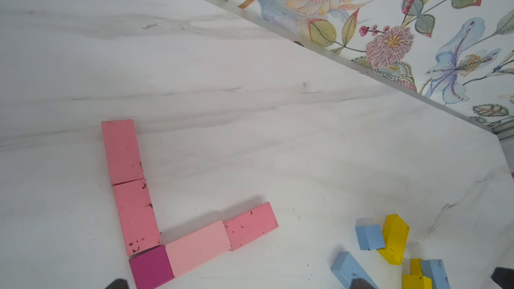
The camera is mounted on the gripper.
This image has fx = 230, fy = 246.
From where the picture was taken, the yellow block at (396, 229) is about 32.4cm away.
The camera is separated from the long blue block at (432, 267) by 30.6cm.
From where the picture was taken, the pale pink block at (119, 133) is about 22.1cm away.
